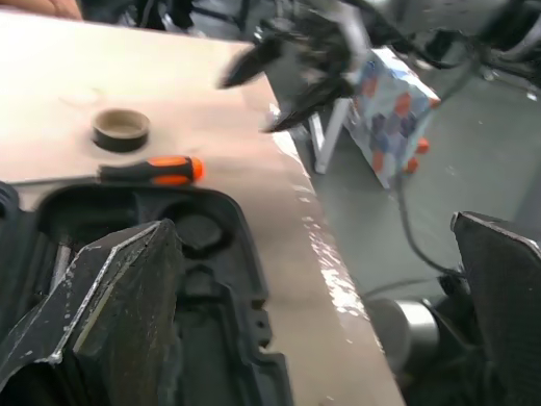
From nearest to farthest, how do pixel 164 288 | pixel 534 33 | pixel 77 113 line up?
pixel 164 288
pixel 534 33
pixel 77 113

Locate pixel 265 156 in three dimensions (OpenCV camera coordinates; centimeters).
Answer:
(-0.5, -4.6, 41.0)

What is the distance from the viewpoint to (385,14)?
325 mm

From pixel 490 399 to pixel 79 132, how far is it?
0.418 meters

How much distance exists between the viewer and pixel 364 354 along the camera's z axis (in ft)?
0.859

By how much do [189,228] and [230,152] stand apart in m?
0.133

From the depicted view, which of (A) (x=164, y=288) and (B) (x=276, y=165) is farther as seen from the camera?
(B) (x=276, y=165)

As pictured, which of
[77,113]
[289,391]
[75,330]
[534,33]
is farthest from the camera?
[77,113]

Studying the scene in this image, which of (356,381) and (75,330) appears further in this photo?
(356,381)

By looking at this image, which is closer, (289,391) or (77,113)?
(289,391)

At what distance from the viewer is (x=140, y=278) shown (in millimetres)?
71

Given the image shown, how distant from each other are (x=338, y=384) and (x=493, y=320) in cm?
18.1

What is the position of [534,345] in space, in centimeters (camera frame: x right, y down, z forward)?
(4.5, 2.4, 6.9)

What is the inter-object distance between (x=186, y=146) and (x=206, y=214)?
117 millimetres

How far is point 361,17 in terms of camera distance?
31.3cm

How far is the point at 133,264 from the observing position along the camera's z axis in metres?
0.071

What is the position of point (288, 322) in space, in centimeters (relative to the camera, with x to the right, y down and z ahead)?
(1.2, 7.8, 26.7)

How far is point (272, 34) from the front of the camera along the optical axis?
31.5 centimetres

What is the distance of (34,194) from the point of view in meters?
0.304

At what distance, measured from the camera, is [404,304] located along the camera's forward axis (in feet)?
1.414

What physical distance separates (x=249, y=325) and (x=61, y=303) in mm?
176

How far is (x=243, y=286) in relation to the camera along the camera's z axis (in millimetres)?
250

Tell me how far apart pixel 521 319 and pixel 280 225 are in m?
0.268
